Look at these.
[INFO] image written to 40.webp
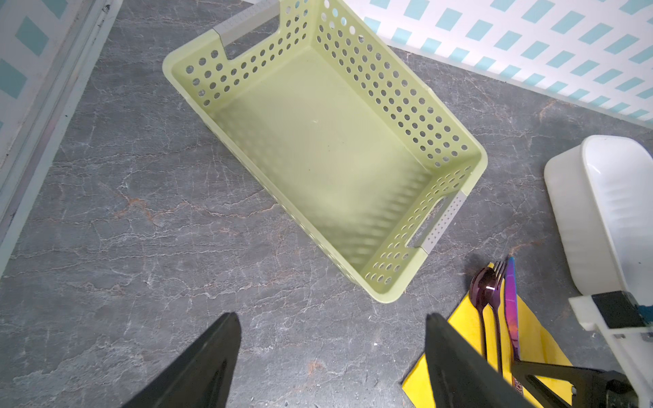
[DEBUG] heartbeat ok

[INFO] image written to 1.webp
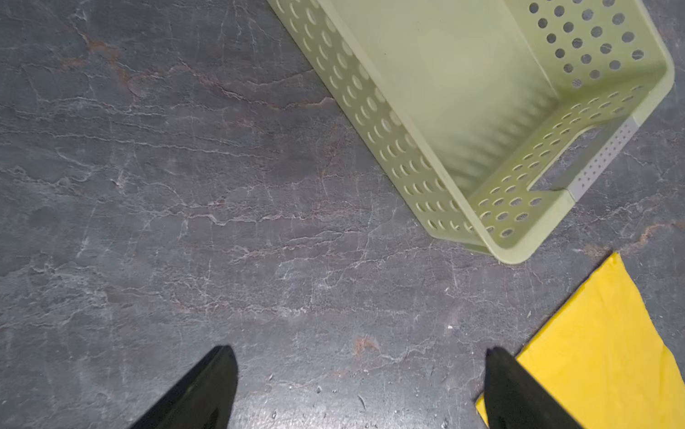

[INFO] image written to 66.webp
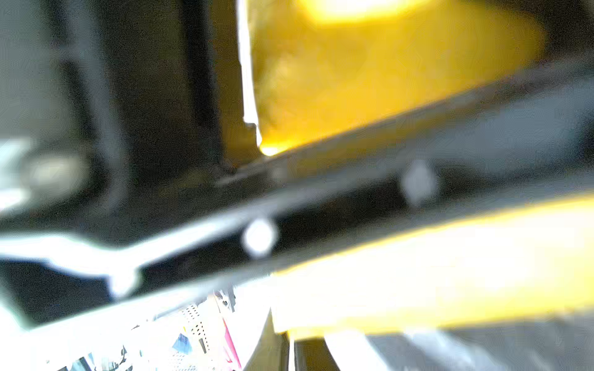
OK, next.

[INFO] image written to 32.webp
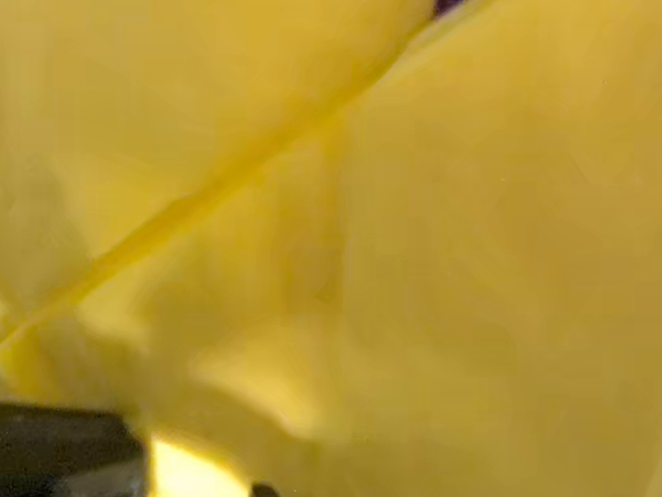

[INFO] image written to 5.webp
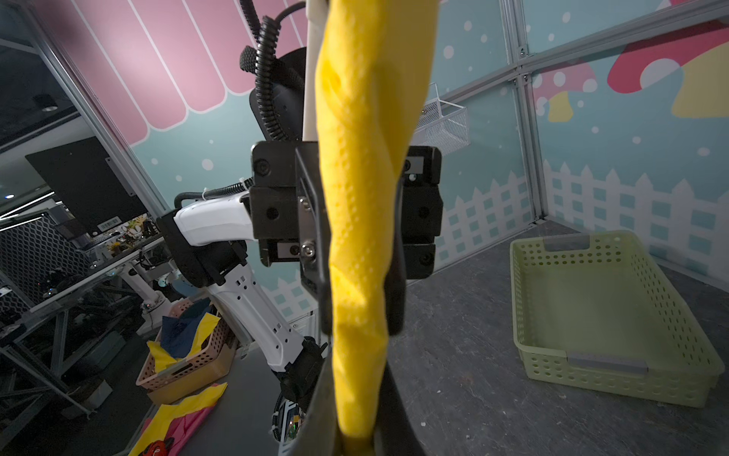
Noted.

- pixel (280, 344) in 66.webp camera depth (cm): 6.3
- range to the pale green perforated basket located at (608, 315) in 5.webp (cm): 46.3
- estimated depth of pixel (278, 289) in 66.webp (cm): 7.0
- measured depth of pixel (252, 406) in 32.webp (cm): 9.8
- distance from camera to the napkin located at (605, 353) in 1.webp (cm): 28.5
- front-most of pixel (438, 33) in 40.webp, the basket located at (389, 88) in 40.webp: basket located at (389, 88) in 40.webp
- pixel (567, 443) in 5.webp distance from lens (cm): 35.0
